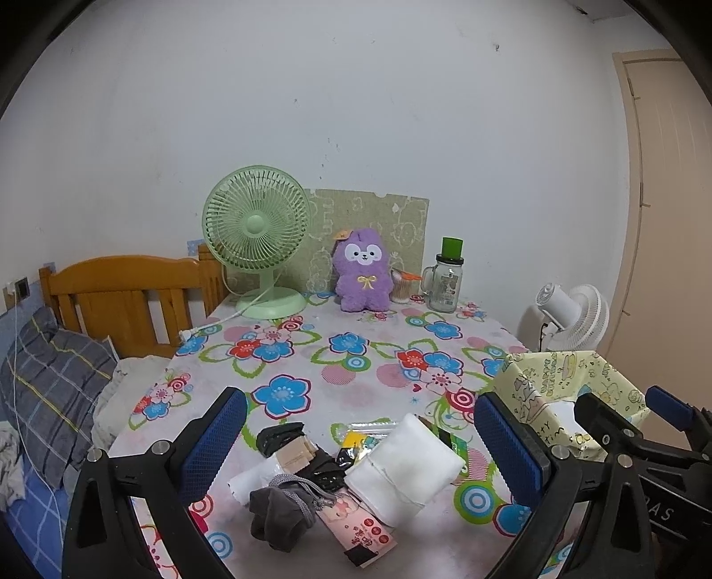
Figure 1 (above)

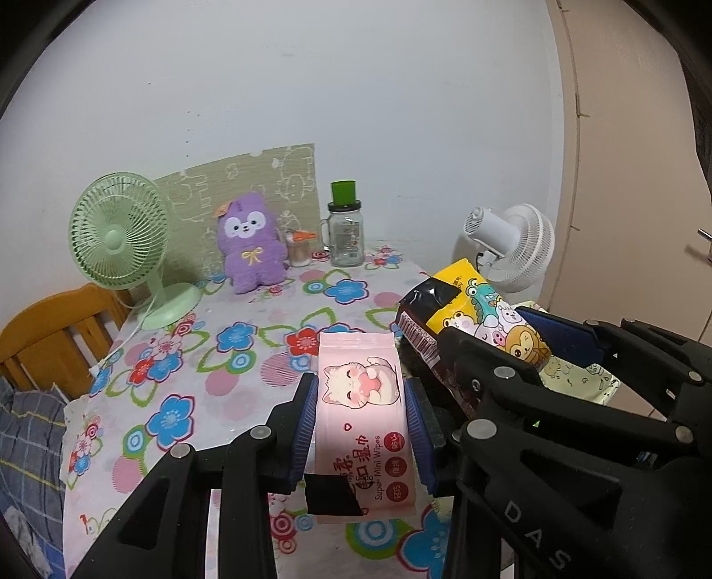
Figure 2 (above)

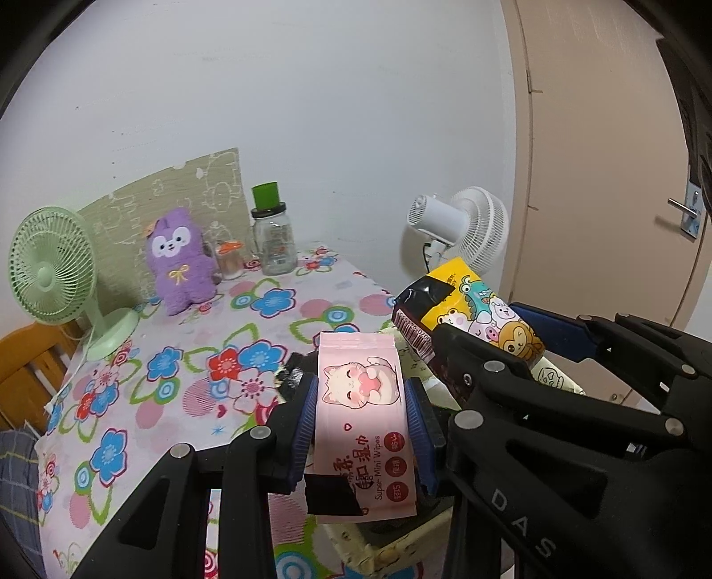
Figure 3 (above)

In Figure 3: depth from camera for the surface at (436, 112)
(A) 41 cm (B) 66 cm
(B)
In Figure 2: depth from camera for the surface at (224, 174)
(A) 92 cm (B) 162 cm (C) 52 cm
(C)
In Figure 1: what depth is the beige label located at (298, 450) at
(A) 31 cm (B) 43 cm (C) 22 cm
(C)
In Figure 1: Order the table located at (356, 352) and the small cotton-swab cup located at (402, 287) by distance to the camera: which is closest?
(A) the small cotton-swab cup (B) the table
(B)
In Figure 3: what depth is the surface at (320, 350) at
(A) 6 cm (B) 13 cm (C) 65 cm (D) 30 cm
(B)
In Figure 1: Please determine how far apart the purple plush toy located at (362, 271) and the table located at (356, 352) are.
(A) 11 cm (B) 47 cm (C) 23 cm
(C)
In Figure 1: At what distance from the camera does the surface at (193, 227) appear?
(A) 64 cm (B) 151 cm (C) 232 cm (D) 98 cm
(A)
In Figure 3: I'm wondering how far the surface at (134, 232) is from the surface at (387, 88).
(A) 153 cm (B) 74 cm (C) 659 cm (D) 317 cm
(B)
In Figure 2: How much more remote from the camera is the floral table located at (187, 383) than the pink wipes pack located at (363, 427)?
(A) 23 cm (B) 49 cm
(A)
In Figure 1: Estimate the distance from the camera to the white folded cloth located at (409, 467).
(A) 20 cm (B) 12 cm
(A)
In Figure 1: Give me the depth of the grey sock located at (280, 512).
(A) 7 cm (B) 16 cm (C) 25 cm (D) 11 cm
(B)
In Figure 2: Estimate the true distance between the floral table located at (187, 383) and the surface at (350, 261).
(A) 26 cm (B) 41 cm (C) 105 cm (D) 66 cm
(B)
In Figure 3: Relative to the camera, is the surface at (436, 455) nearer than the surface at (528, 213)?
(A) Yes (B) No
(A)
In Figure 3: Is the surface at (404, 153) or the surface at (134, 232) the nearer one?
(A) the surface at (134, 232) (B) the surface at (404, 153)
(A)
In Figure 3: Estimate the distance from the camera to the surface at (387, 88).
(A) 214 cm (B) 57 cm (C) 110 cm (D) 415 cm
(B)
